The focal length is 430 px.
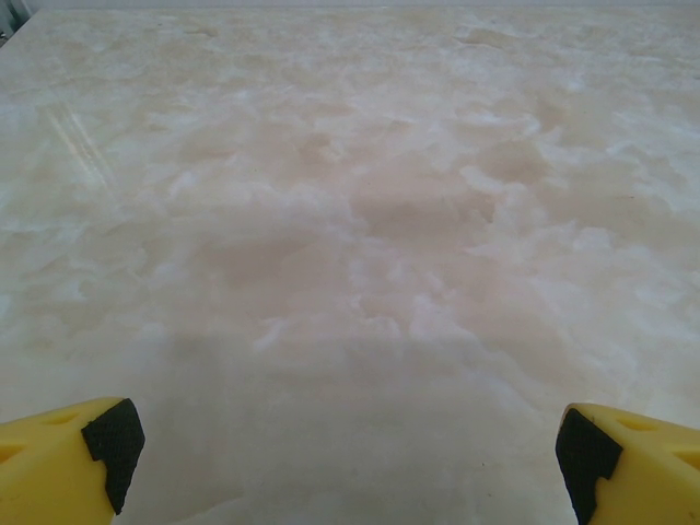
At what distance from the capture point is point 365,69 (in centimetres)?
29.6

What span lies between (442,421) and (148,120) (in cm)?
23.9

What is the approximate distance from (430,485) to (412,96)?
0.225 m

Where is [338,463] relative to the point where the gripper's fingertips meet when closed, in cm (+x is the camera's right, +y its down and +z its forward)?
(-0.2, 3.1, 4.9)

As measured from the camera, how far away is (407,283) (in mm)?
186

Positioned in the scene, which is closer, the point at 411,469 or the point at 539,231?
the point at 411,469

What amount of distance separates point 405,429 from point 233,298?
8.7 cm

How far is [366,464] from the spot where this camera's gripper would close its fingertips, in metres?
0.058

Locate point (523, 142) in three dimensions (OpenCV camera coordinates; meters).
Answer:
(0.103, -0.071, 0.245)

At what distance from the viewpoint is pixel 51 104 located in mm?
275

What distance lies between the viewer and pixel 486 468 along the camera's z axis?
0.462 ft

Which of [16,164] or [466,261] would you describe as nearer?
[466,261]

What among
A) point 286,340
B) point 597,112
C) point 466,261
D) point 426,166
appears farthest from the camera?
point 597,112

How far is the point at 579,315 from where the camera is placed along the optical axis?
17.6cm

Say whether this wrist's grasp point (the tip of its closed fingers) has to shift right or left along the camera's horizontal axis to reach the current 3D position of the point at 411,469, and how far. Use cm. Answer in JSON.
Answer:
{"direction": "right", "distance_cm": 2.2}

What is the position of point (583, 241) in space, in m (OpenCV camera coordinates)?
(0.112, -0.012, 0.200)

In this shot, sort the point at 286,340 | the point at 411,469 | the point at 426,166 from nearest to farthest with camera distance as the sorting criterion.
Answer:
1. the point at 411,469
2. the point at 286,340
3. the point at 426,166

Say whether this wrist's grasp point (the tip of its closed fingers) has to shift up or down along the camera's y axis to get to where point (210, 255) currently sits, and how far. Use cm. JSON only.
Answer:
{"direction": "up", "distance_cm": 3.9}

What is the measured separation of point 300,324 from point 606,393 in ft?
0.385

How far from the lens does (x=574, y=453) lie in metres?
0.088

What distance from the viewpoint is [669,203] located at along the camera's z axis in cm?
21.4

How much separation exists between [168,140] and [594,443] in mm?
249

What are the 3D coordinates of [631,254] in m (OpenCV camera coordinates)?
(0.132, -0.005, 0.195)

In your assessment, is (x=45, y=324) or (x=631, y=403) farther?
(x=45, y=324)

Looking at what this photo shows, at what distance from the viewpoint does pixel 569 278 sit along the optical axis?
0.187m

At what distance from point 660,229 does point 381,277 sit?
13.8 cm

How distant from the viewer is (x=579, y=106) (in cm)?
26.6
